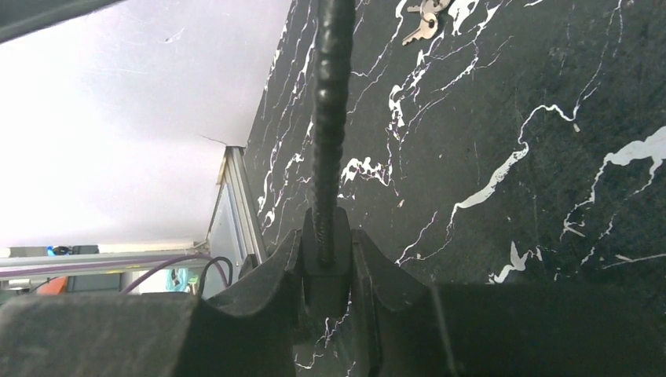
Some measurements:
Query: Determine if the key at 424,33 is positioned left of the end effector.
Result: No.
Query: What distance along the pointing axis separates the jaws from the key at 424,33 (centimetres)?
Result: About 13.6cm.
